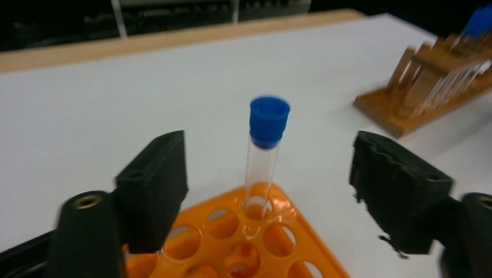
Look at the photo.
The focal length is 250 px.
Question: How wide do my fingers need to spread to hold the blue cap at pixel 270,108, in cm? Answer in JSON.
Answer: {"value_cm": 1.5}

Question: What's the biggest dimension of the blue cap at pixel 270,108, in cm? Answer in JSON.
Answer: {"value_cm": 2.3}

